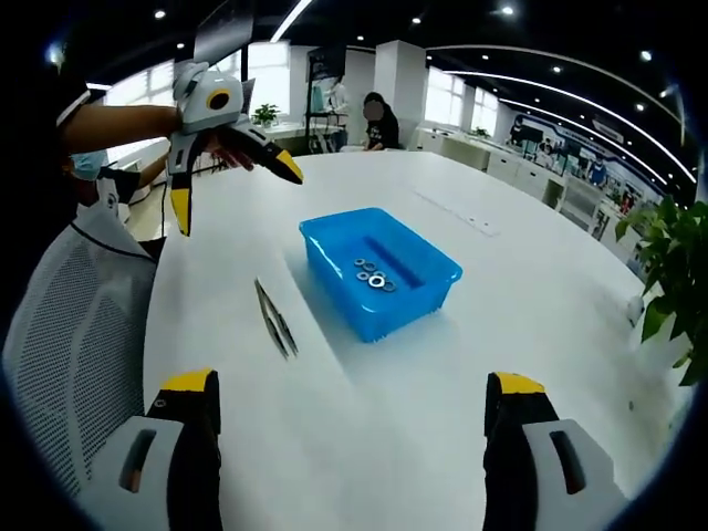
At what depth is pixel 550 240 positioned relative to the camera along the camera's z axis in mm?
431

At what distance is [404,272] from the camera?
296 millimetres

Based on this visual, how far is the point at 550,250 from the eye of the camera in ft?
1.289

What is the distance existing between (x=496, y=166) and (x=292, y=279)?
9.187ft

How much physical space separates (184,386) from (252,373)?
4.53 inches

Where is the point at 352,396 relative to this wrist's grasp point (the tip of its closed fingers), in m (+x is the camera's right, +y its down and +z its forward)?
(-0.008, 0.042, 0.047)

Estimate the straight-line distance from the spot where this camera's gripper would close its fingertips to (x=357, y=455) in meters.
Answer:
0.075

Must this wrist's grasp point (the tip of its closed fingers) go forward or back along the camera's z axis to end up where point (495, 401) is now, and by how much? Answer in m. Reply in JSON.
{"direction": "back", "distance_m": 0.050}

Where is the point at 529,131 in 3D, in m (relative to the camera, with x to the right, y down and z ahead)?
(3.189, -2.571, 2.856)

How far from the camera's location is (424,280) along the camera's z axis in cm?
27.7

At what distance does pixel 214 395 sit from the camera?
0.264 ft

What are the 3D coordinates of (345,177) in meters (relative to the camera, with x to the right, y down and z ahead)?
(-0.031, -0.259, 0.618)

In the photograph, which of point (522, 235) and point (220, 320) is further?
point (522, 235)

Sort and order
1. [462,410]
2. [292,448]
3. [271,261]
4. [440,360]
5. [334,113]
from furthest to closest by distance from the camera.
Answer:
1. [334,113]
2. [271,261]
3. [440,360]
4. [462,410]
5. [292,448]

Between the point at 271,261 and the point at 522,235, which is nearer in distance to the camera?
the point at 271,261

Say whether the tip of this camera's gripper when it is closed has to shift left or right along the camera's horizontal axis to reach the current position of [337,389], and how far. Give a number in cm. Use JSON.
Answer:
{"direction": "left", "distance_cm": 2.0}

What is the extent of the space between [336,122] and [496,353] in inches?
103.81

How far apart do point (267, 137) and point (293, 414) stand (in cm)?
30.6

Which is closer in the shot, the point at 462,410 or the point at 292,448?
the point at 292,448

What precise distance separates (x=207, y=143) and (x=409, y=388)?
0.353m

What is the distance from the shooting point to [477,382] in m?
0.181

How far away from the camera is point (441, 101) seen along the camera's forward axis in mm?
3971

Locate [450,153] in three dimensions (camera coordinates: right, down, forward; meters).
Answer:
(1.280, -1.592, 2.721)

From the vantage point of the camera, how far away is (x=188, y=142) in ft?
0.597

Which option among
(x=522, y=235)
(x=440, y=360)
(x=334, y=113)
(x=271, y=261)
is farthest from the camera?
(x=334, y=113)

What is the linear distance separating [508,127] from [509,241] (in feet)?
22.288

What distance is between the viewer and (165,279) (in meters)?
0.259
